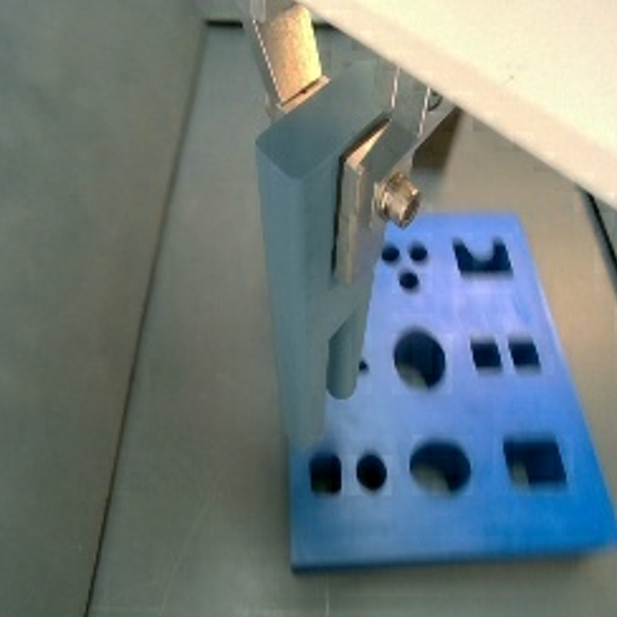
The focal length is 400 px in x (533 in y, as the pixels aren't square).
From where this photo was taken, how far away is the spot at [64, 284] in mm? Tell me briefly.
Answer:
That's 327 mm.
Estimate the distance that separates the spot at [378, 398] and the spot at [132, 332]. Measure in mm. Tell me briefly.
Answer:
Close to 229 mm.
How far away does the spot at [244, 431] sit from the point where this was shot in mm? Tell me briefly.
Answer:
343 mm, roughly.
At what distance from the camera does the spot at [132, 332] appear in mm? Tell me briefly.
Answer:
It's 366 mm away.
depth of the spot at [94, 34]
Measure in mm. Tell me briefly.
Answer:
418 mm.
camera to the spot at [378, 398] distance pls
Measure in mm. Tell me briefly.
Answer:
Somewhere near 306 mm.
